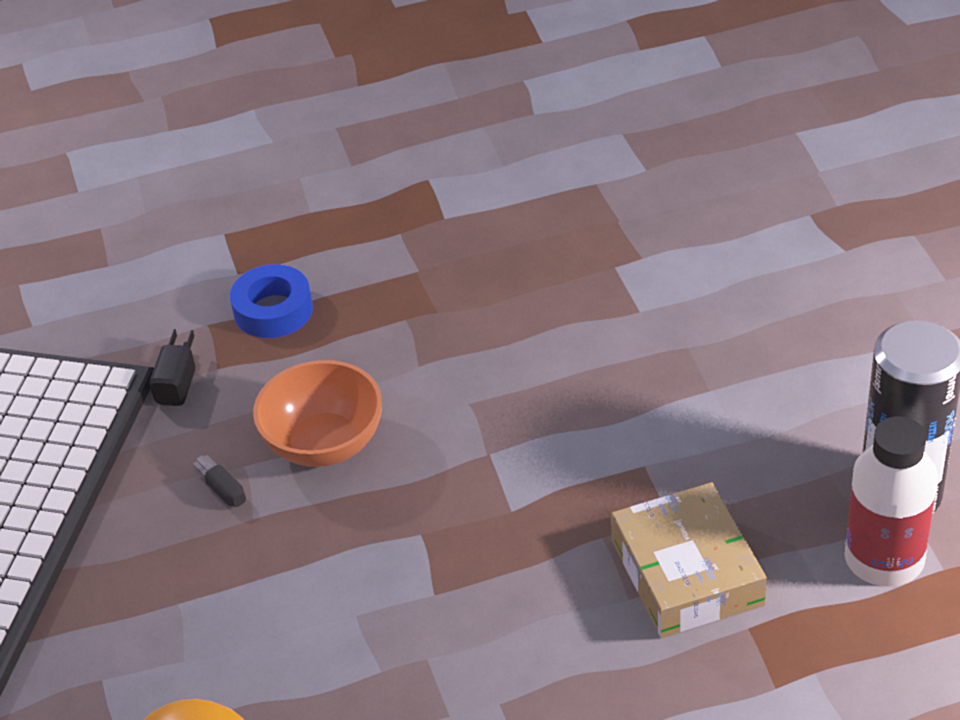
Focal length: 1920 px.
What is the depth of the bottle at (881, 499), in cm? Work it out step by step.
Physical size ≈ 4.8 cm
Opposite edges: (851, 496), (933, 506)
Apparent size = √((933 - 851)² + (506 - 496)²) = 83 px
Distance from the camera = focal length · physical size / apparent size = 1920 · 4.8 / 83 = 111.0 cm
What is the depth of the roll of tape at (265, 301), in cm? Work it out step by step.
Physical size ≈ 5.7 cm
Opposite edges: (232, 309), (310, 292)
Apparent size = √((310 - 232)² + (309 - 292)²) = 80 px
Distance from the camera = focal length · physical size / apparent size = 1920 · 5.7 / 80 = 136.8 cm
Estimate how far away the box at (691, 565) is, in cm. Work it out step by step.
Physical size ≈ 8.6 cm
Opposite edges: (669, 495), (709, 622)
Apparent size = √((709 - 669)² + (622 - 495)²) = 133 px
Distance from the camera = focal length · physical size / apparent size = 1920 · 8.6 / 133 = 124.2 cm
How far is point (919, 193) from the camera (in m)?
1.436
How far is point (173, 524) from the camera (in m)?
1.252
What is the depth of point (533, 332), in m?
1.357
